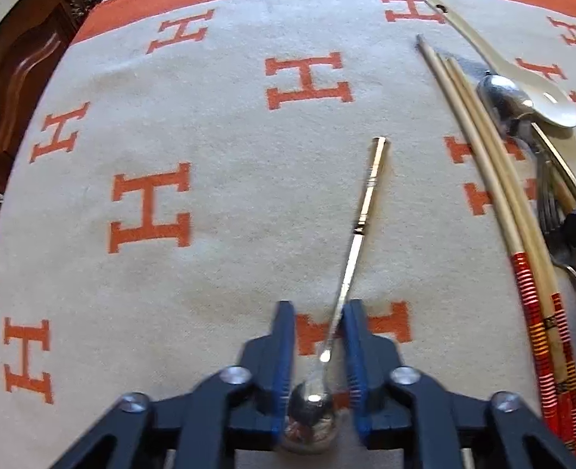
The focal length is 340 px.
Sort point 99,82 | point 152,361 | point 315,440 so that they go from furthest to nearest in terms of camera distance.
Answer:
point 99,82
point 152,361
point 315,440

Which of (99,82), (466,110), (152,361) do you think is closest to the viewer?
(152,361)

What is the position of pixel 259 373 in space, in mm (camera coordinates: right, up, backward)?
(-8, -35, -79)

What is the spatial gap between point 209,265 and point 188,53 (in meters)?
0.151

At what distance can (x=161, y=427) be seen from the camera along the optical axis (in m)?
0.062

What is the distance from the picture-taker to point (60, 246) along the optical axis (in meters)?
0.154

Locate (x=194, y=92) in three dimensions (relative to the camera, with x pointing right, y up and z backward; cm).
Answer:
(-5.6, 8.3, -18.0)

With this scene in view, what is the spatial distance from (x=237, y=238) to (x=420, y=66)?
0.478 feet

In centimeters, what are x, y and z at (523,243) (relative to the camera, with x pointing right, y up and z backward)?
(10.7, -0.5, -12.5)

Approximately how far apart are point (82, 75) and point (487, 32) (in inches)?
12.39

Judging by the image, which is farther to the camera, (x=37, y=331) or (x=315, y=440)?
(x=37, y=331)

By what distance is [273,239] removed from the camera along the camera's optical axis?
14.2 centimetres

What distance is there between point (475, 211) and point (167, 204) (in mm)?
145

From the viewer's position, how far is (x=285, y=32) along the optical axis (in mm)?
193

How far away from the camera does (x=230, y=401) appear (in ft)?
0.229

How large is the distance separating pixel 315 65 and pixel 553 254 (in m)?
0.165

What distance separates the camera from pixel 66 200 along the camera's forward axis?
164mm

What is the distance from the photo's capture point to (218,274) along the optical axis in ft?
0.455

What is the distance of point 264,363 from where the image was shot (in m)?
0.083

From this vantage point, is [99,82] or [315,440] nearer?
[315,440]

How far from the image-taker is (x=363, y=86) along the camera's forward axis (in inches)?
6.63

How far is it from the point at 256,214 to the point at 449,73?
141mm
